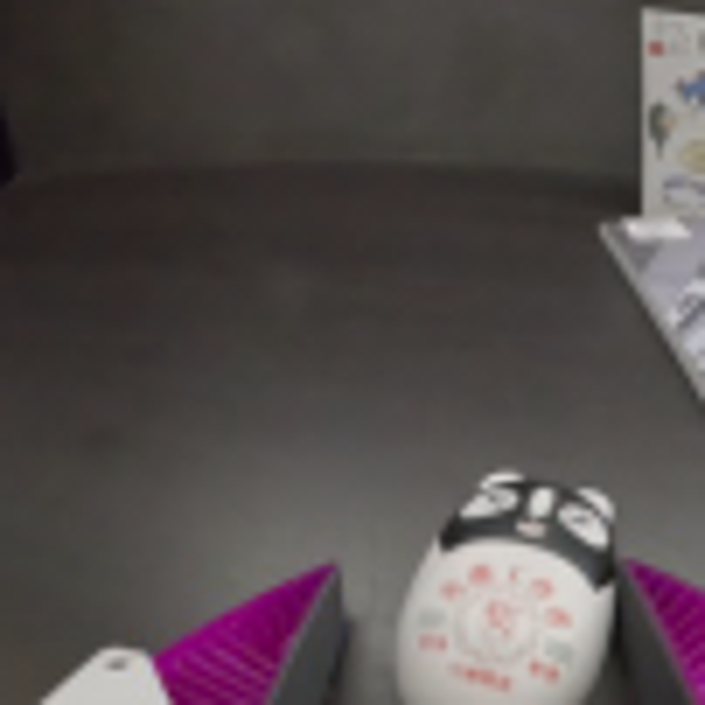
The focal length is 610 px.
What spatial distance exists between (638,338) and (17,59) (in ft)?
2.300

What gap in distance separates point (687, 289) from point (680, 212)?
110 mm

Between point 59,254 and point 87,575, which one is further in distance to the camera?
point 59,254

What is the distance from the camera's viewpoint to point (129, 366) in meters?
0.335

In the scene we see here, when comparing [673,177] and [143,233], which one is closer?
[673,177]

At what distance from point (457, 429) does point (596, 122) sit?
1.012ft

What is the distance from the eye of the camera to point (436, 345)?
314 millimetres

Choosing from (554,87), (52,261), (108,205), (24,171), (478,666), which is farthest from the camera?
(24,171)

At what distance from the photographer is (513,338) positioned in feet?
1.020

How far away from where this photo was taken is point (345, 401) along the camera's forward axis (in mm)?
290

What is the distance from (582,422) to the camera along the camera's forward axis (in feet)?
0.841

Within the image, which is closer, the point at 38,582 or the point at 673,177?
the point at 38,582

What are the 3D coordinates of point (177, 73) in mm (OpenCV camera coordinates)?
(-176, -261, 524)

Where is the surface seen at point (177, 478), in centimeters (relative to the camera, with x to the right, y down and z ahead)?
(-8.0, 5.6, 26.3)

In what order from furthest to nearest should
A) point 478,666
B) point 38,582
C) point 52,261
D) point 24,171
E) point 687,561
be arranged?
point 24,171 > point 52,261 > point 38,582 > point 687,561 > point 478,666

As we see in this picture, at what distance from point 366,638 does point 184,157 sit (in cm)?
51.7

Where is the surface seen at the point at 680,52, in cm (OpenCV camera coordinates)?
(21.7, -20.9, 33.8)

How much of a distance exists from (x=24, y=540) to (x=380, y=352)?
204 mm

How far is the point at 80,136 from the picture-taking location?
0.604 m

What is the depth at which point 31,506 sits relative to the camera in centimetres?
25.7

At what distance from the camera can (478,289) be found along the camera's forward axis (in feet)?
1.152

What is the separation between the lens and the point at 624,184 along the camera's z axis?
0.440 meters

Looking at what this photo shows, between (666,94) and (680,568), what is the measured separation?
320 mm
